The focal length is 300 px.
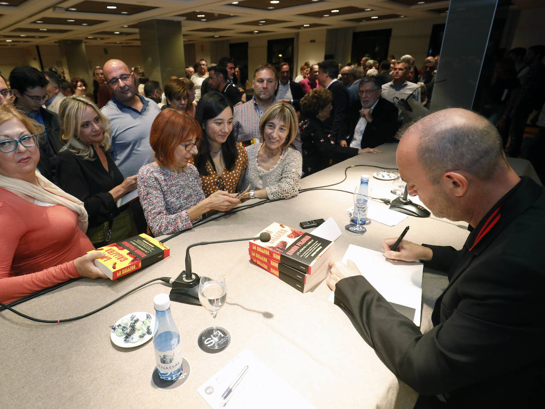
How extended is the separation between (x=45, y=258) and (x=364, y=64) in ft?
28.6

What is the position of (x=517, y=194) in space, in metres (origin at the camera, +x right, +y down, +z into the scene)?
(0.69, -0.03, 0.86)

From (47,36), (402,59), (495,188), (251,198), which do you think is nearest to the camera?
(495,188)

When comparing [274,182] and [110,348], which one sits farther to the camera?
[274,182]

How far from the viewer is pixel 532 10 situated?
312 inches

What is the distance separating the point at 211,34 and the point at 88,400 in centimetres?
1345

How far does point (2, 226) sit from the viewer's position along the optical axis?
1.15 m

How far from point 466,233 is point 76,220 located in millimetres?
2065

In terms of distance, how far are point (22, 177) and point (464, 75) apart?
13.6 ft

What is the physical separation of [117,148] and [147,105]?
1.80 feet

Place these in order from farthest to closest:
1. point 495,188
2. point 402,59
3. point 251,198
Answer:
point 402,59 → point 251,198 → point 495,188

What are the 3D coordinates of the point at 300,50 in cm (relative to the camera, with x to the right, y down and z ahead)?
(120, -666, 1300)

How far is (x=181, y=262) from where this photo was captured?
1363 mm

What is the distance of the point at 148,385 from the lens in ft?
2.70

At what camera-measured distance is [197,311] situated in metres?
1.09

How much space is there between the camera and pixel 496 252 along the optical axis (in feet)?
2.61

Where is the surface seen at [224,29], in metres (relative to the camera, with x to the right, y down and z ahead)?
(-1.73, -6.30, 10.75)

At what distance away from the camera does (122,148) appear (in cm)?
256

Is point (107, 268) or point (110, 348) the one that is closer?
point (110, 348)

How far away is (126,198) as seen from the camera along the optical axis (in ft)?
6.97

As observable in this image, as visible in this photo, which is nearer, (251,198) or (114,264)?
(114,264)

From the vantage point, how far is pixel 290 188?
2.10 meters

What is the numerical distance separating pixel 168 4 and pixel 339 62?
790cm
